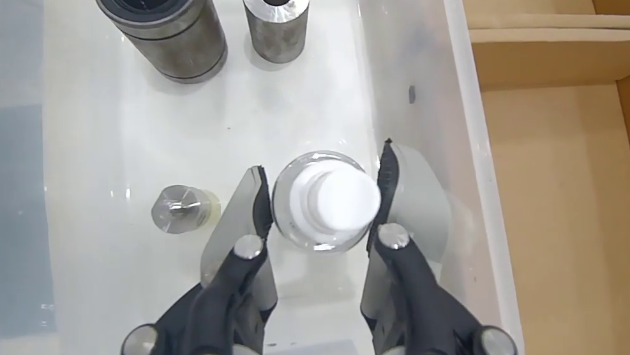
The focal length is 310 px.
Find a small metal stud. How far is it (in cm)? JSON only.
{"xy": [180, 210], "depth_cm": 15.6}
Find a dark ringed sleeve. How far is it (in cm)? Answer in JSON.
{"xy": [156, 16], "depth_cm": 14.0}
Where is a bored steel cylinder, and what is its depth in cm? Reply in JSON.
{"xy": [274, 16], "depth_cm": 16.6}
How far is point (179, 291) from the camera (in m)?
0.192
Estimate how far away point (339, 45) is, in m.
0.224
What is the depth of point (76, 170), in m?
0.190
